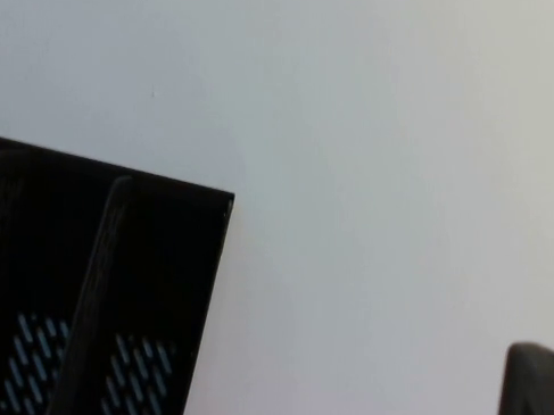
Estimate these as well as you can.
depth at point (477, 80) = 24.4 in
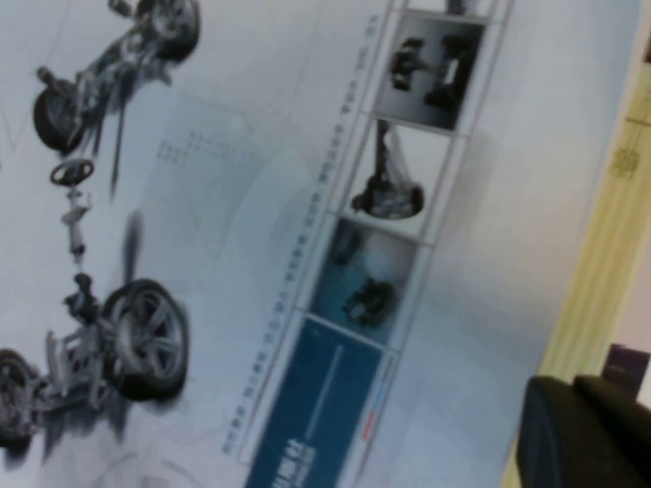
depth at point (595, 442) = 3.3 in
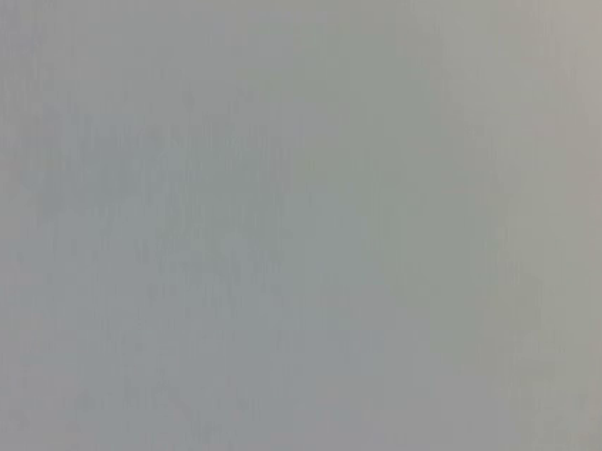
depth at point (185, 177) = 15.0 in
